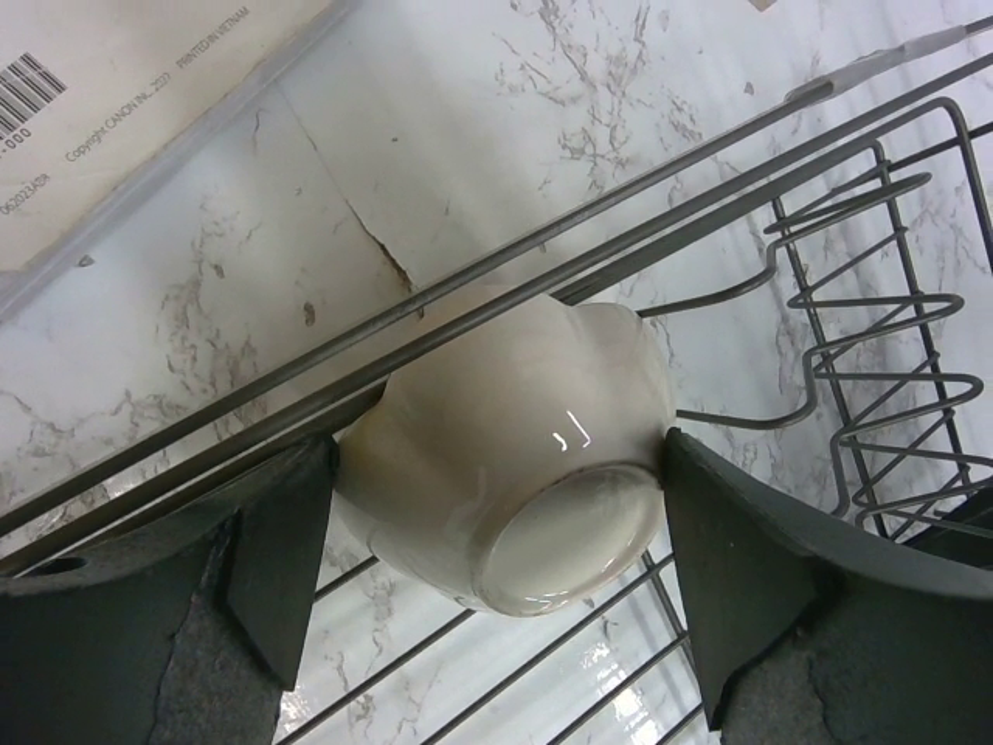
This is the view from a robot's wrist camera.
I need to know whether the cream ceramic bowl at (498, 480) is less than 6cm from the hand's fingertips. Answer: Yes.
